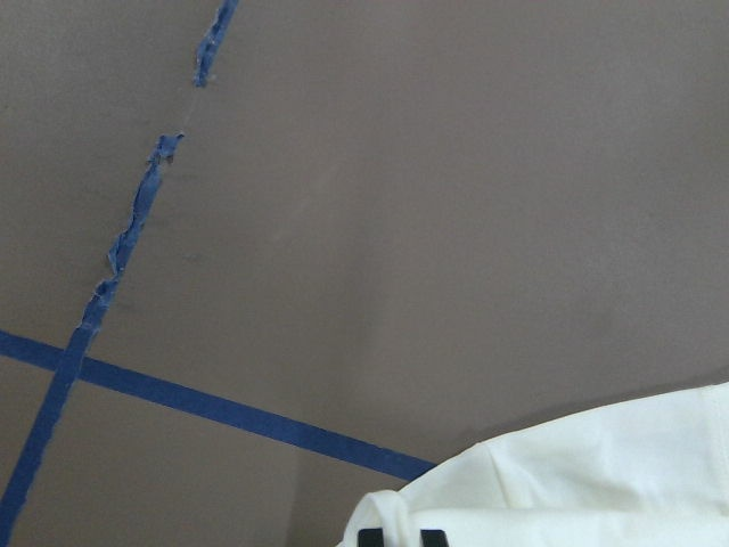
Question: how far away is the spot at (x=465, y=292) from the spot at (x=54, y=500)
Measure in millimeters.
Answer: 195 mm.

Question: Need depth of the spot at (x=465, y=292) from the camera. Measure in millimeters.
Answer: 246 mm.

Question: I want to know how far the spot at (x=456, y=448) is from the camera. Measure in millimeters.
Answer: 229 mm.

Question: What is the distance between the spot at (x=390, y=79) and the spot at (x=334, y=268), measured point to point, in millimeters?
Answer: 104 mm.

